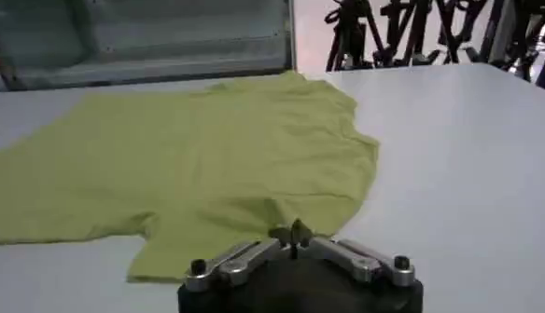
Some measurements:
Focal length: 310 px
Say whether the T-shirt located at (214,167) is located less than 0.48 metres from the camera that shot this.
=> yes
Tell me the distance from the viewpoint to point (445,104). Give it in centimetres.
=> 46.7 centimetres
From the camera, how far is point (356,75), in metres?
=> 0.630 metres
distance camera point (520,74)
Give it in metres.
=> 1.090 metres
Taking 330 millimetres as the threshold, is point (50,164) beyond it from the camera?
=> yes
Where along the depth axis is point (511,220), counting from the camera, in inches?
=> 9.8 inches
